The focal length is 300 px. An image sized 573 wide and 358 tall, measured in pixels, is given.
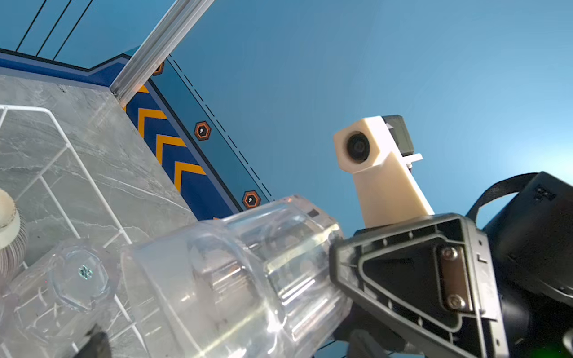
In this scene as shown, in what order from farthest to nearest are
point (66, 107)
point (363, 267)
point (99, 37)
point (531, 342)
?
point (99, 37) → point (66, 107) → point (531, 342) → point (363, 267)

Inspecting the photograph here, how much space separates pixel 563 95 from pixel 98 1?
824 mm

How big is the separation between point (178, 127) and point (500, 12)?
0.662 m

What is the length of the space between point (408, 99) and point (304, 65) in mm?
214

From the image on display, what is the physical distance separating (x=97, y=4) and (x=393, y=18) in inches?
22.07

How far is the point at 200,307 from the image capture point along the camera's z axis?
4.00 inches

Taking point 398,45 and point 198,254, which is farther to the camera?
point 398,45

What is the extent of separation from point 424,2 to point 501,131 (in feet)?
0.853

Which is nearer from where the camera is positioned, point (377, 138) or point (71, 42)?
point (377, 138)

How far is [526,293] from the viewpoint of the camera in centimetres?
23.4

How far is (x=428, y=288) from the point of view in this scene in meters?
0.167

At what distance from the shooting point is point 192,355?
9.5cm

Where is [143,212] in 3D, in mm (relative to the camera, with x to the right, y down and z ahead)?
(-266, 58, 519)

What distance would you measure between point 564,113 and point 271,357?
27.49 inches

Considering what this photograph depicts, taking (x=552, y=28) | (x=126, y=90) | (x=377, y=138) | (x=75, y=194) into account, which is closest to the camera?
(x=377, y=138)

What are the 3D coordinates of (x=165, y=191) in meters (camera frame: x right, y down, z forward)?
(-0.264, 0.026, 0.619)

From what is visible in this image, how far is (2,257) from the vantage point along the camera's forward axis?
23.1cm

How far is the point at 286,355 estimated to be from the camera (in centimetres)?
11.9

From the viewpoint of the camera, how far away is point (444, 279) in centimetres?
16.8

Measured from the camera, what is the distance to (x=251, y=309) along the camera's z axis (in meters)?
0.111

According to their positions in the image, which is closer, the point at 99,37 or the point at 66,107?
the point at 66,107

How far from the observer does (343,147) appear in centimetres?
23.5

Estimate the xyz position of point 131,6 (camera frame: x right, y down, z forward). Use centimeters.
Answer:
(-31.5, -32.7, 56.2)
